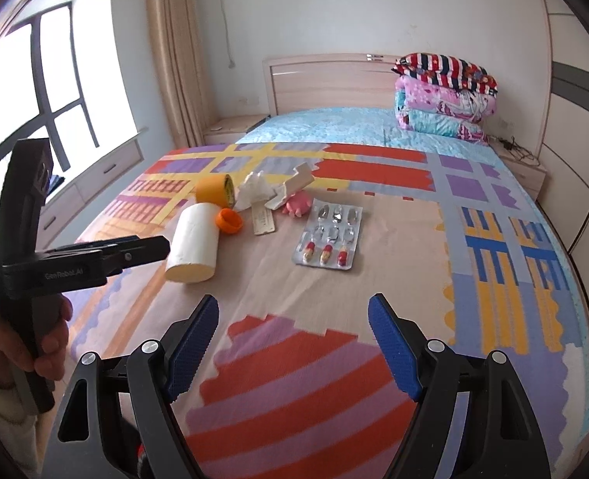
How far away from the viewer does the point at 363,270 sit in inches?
8.37

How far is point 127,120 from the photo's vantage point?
4.116 feet

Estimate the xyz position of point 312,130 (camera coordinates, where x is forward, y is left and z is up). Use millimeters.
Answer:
(1302, -106, 641)

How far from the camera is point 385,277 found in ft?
0.667

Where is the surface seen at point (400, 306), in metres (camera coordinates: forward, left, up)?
(0.180, -0.089, -0.056)

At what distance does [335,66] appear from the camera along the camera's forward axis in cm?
144.2

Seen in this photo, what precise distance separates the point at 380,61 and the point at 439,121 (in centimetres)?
67.1

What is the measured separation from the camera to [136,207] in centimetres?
36.2

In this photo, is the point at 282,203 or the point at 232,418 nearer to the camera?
the point at 232,418

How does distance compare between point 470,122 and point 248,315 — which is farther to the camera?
point 470,122

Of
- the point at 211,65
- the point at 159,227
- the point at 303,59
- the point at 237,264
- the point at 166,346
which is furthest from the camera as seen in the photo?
the point at 211,65

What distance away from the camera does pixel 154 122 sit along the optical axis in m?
1.408

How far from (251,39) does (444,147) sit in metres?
1.711

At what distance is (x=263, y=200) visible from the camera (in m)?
0.302

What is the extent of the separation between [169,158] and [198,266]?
425 mm

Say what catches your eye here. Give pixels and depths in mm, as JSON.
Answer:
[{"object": "orange cap", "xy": [229, 221], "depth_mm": 268}, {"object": "pill blister pack", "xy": [331, 238], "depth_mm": 245}, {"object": "nightstand", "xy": [236, 128], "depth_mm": 1735}, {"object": "white foam box", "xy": [292, 184], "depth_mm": 262}, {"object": "white paper roll", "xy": [194, 244], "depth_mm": 224}, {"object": "paper strip", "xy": [264, 221], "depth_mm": 279}]

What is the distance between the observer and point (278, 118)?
5.520ft

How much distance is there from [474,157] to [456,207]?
1082 mm
